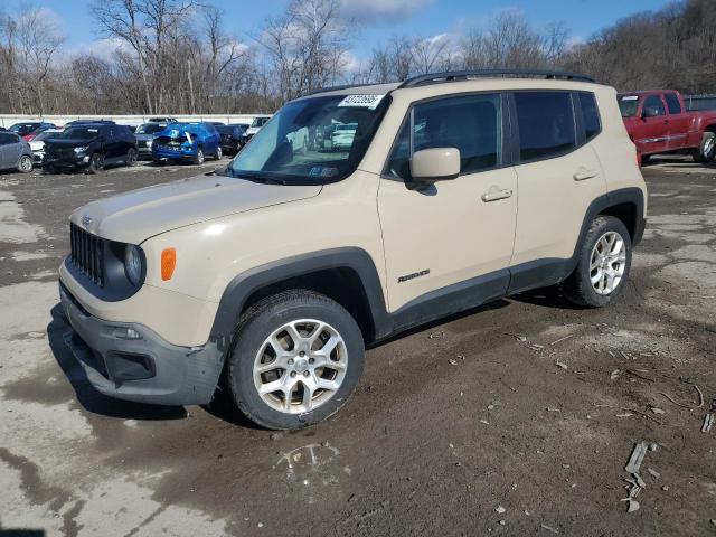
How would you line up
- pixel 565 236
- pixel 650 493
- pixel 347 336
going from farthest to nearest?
pixel 565 236 > pixel 347 336 > pixel 650 493

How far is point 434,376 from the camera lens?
4.08 m

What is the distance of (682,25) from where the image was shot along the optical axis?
7375cm

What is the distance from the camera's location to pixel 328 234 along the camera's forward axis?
329cm

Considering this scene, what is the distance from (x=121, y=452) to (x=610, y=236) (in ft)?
13.4

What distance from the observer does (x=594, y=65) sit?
167 ft

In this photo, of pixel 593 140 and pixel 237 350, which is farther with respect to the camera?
pixel 593 140

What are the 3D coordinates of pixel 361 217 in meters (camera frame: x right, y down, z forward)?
(0.02, -0.29, 3.41)

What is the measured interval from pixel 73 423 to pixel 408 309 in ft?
7.05

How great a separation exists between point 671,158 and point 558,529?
2030 cm

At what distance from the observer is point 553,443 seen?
3.22 meters

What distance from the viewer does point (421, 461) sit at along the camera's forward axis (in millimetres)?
3098

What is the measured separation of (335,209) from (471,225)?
1048 mm

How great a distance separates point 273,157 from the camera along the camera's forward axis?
4141 mm

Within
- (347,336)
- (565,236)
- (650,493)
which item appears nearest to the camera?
(650,493)

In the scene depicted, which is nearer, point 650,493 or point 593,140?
point 650,493

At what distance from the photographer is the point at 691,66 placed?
65.4 metres

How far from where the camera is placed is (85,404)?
3.86m

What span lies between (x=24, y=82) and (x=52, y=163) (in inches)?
1502

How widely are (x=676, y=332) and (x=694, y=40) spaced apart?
3088 inches

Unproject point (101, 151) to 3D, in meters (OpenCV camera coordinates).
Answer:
(-9.23, -4.20, 21.58)

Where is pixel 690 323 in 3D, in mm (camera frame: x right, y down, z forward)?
(2689, 447, 4852)

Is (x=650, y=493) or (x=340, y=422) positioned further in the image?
(x=340, y=422)
